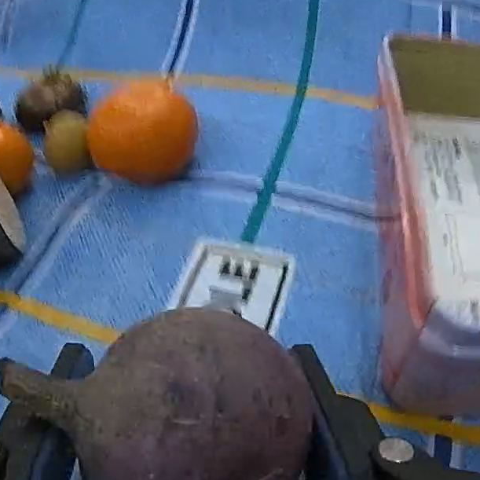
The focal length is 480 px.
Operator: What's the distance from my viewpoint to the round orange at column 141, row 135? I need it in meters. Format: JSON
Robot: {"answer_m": 0.193}
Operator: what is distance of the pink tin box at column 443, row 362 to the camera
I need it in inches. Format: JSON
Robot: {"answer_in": 4.0}
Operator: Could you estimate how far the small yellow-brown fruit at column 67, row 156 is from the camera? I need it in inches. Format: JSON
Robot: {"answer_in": 8.5}
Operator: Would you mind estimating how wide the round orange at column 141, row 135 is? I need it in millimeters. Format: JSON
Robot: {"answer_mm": 47}
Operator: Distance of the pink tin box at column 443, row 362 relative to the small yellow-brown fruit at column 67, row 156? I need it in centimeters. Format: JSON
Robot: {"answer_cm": 17.5}
